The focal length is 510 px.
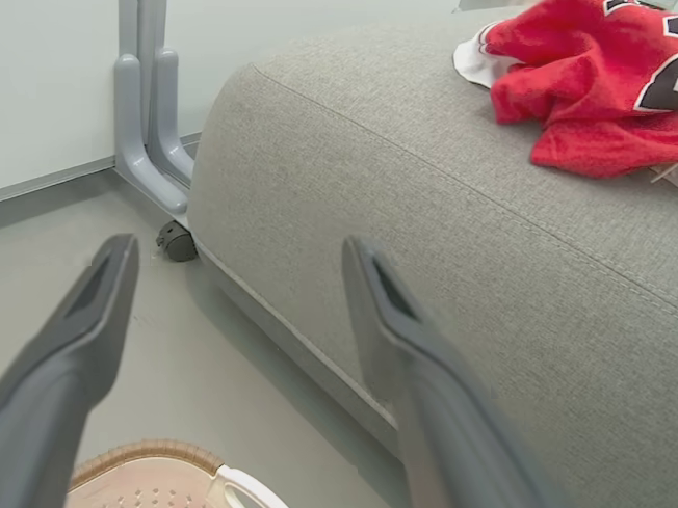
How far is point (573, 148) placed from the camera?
38.2 centimetres

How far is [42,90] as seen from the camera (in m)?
0.565

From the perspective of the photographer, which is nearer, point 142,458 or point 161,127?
point 142,458

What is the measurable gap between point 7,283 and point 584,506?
60.7 cm

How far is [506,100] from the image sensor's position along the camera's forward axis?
40.6 cm

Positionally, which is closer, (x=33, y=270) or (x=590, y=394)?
(x=590, y=394)

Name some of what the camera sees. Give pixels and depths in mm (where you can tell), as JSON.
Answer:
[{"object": "grey post", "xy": [132, 75], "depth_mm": 647}, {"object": "small dark caster", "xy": [180, 241]}]

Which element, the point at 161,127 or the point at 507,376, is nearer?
the point at 507,376

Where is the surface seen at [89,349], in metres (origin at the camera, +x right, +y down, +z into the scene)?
(-0.041, 0.016, 0.080)

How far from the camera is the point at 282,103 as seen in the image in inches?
17.86

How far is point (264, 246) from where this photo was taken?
0.488 metres

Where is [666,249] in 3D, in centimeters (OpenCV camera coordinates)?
(19.8, -0.3, 35.8)

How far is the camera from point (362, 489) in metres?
0.525

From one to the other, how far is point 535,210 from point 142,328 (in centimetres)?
43.0

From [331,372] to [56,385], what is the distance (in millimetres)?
434

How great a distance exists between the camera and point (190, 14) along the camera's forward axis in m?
0.685

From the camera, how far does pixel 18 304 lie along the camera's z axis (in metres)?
0.550

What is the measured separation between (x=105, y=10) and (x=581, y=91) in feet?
1.726
